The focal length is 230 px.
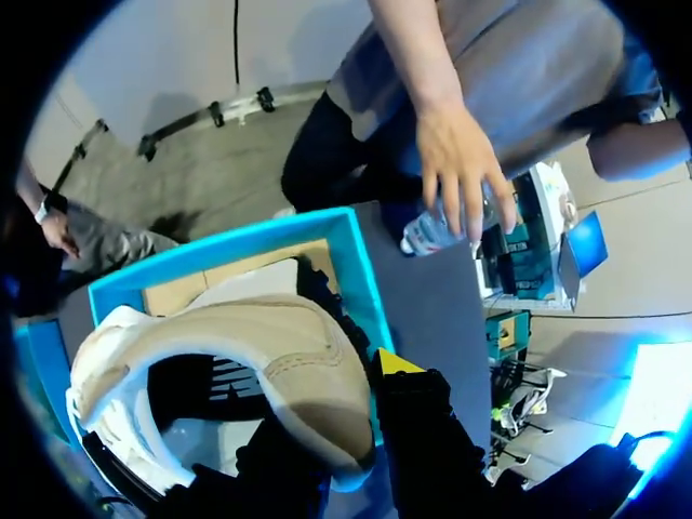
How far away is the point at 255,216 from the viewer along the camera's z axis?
1.069 meters

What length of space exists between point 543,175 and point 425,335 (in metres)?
1.058

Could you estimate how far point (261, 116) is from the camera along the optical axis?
110.5cm

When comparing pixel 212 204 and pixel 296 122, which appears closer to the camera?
pixel 212 204

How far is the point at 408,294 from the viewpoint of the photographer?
0.423m

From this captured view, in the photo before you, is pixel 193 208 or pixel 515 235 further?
pixel 515 235

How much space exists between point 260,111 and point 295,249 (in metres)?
1.330

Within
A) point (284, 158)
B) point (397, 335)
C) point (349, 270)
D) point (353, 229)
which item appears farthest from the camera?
point (284, 158)

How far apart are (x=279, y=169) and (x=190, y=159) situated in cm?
58.0

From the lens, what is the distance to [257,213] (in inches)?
42.28

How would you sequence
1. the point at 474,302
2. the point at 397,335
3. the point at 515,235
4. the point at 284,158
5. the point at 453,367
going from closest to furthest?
the point at 397,335, the point at 453,367, the point at 474,302, the point at 515,235, the point at 284,158

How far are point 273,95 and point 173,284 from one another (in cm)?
140.9

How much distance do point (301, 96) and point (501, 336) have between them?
226.2 centimetres

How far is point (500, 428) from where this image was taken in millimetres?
1022

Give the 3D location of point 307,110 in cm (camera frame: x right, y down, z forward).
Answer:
(-35.2, -101.2, 120.7)

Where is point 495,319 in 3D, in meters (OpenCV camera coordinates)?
(0.983, 0.393, 1.432)

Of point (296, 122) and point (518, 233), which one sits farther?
point (296, 122)

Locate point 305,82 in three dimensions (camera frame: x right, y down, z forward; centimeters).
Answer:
(-37.2, -121.5, 111.5)

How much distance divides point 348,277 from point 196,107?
1458 millimetres

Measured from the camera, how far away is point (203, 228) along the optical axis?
38.14 inches

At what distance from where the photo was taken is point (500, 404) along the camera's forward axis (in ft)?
3.580

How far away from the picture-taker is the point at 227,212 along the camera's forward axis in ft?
3.342

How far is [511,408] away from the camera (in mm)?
942
